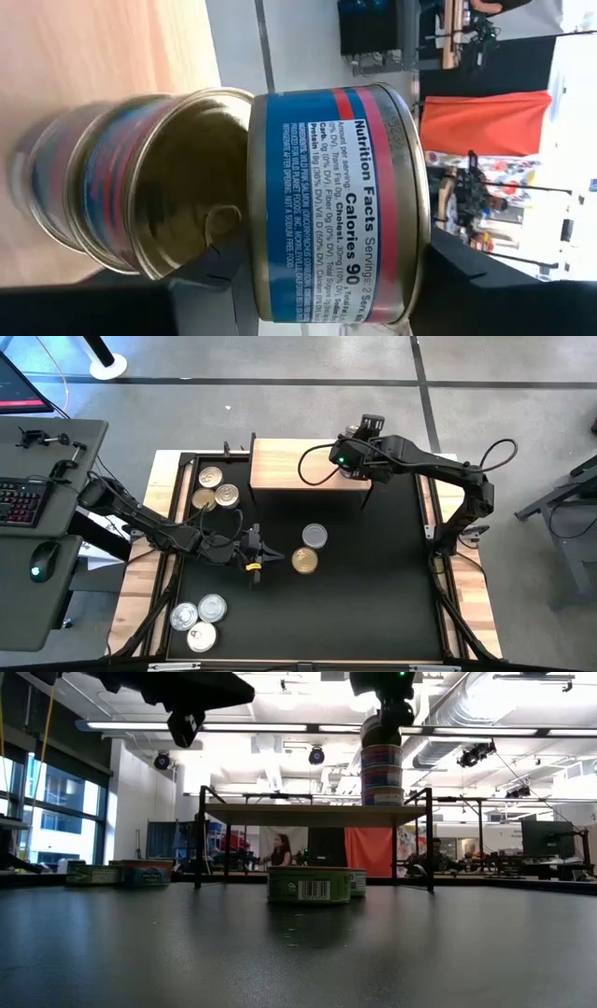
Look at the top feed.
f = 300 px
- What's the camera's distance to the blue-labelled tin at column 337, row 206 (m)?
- 0.073 meters.
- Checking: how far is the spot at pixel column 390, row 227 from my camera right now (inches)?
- 2.9 inches.
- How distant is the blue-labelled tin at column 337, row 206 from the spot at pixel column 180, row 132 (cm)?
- 6.4 centimeters.
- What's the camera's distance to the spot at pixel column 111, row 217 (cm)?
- 10.9 centimeters.
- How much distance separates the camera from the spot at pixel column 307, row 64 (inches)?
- 86.5 inches.
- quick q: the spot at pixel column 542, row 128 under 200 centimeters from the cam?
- No.
